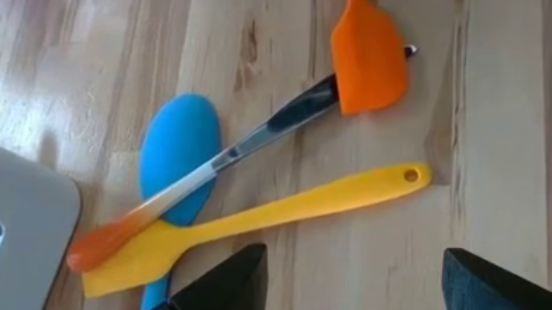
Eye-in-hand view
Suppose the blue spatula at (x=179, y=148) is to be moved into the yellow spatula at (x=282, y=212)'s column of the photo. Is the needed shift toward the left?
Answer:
No
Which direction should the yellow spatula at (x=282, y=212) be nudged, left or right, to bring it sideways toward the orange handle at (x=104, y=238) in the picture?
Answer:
Left
